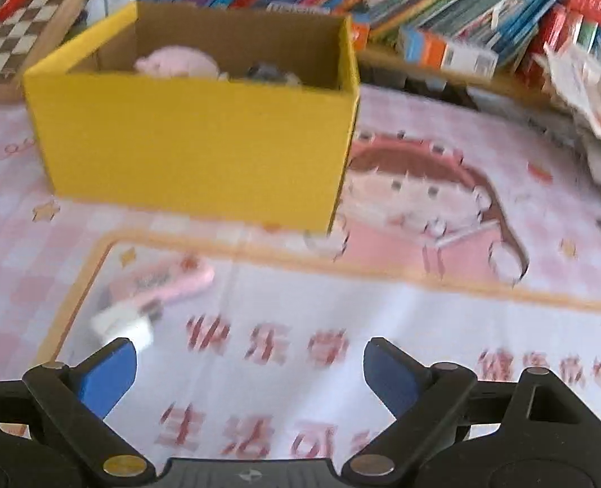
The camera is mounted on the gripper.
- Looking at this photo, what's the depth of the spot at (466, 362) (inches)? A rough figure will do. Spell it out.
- Ten inches
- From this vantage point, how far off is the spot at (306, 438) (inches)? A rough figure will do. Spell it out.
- Eight inches
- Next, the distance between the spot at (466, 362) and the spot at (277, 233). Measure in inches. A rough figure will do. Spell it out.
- Seven inches
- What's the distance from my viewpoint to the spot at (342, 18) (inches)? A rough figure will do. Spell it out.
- Fifteen inches
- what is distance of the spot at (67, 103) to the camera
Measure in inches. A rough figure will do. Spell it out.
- Ten inches
